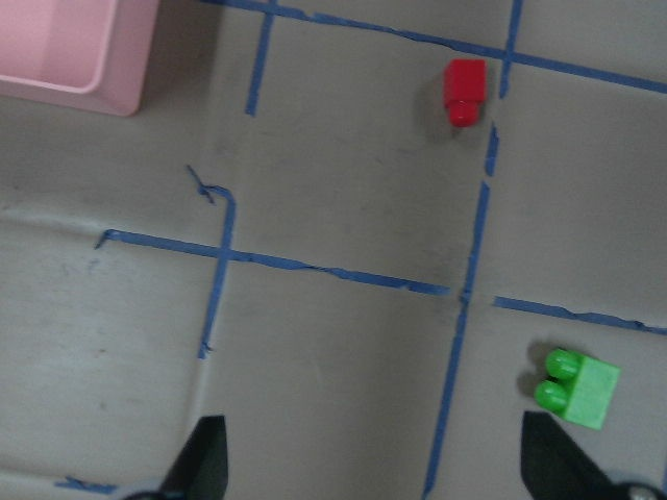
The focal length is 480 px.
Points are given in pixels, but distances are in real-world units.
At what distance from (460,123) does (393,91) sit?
0.072 m

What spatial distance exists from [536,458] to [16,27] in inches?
21.62

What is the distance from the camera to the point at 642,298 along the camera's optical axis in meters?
0.486

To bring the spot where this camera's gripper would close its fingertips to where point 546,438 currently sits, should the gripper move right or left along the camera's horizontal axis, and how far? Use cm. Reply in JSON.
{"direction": "right", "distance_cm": 4.4}

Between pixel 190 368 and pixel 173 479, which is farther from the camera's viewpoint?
pixel 190 368

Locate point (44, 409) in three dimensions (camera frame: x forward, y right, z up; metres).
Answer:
(0.457, -0.276, -0.152)

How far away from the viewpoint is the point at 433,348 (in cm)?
47.6

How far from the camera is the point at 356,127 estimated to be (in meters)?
0.471

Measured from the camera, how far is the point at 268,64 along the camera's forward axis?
1.532ft

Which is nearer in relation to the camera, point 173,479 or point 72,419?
point 173,479

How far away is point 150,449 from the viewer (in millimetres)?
462

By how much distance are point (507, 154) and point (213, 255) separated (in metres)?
0.304

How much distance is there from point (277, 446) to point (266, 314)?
5.06 inches

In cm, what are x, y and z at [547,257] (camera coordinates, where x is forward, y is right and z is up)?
(48.1, 21.0, -0.8)

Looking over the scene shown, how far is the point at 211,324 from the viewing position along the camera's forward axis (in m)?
0.465

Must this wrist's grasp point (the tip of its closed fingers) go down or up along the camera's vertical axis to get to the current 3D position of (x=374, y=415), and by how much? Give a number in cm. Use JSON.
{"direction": "down", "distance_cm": 10.4}

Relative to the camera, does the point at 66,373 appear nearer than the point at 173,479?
No

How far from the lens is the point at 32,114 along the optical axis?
0.456 m

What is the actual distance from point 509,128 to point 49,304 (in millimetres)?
474

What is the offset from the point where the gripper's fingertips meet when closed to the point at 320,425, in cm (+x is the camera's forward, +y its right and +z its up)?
(31.0, -2.6, -11.3)

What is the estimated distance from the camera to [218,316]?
0.465 m

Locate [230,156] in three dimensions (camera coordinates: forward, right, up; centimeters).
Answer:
(46.5, -10.1, 9.0)

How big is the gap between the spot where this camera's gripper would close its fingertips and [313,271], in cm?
31.4

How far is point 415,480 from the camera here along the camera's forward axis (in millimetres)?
475

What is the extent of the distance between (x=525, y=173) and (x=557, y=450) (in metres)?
0.402
